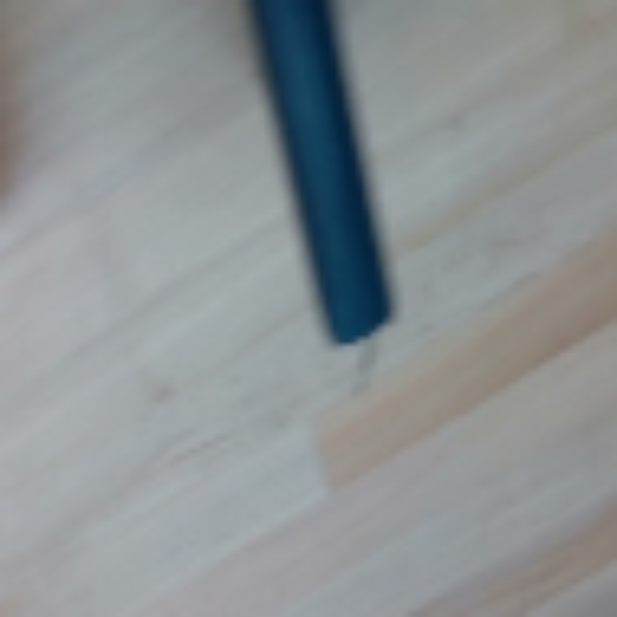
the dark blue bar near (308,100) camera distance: 187 millimetres
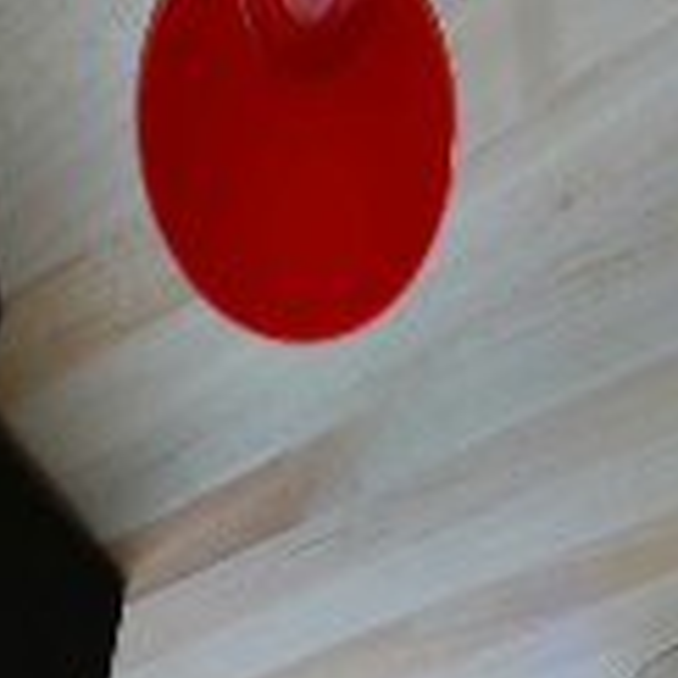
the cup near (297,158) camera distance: 207 millimetres
